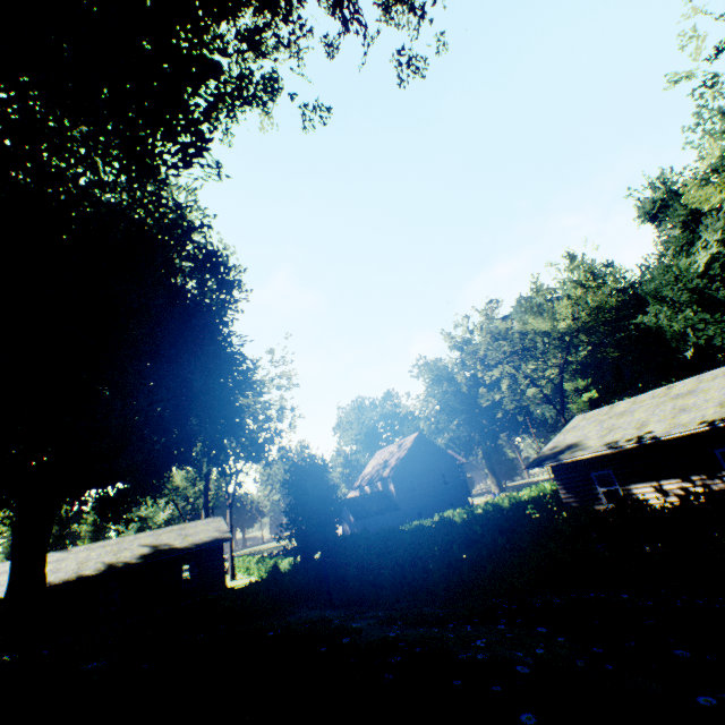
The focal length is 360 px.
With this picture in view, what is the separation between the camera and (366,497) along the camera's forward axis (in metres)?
41.7

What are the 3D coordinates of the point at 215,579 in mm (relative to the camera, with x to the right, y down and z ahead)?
(-11394, 16850, 28156)

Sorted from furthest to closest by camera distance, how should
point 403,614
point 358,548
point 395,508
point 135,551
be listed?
point 395,508 → point 135,551 → point 358,548 → point 403,614

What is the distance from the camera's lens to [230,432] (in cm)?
2716

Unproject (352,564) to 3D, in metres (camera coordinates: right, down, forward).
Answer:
(-0.51, 10.67, 19.12)

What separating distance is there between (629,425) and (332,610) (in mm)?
17358

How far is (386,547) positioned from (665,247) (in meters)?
62.6

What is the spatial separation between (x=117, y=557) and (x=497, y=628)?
104 feet

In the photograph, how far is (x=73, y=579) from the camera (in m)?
23.8

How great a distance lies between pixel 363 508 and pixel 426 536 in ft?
89.6

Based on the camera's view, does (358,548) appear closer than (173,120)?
No

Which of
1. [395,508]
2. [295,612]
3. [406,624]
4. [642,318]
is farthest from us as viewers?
[642,318]

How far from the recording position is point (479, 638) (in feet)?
11.9

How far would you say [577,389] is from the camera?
5844 cm

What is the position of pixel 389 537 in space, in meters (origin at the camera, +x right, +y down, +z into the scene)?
(1.23, 8.08, 16.73)

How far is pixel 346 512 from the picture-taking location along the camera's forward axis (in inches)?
1622

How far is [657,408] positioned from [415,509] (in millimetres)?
29705

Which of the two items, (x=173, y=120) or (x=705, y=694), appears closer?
(x=705, y=694)

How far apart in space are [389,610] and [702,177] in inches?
2354

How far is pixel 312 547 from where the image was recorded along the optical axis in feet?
65.7

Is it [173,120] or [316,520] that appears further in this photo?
[316,520]

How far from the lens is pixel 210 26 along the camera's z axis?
1262 centimetres

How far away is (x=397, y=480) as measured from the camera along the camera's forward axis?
42125 millimetres
